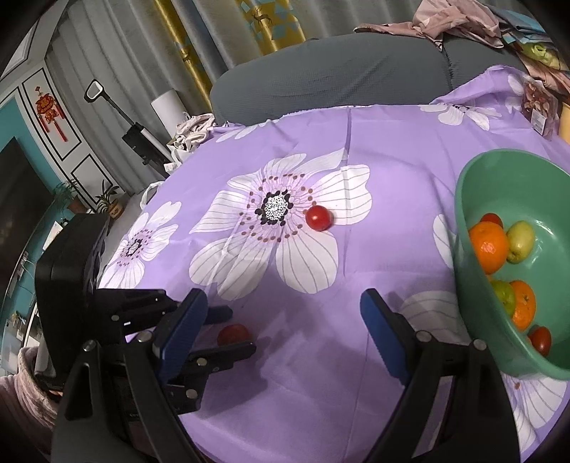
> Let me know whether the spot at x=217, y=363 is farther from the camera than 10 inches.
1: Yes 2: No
2: No
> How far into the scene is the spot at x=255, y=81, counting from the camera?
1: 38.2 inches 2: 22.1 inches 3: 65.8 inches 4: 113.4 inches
2: 22.1 inches
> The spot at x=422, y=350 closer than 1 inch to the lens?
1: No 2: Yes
1: No
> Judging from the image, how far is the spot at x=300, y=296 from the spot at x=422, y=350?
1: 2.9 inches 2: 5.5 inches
2: 5.5 inches
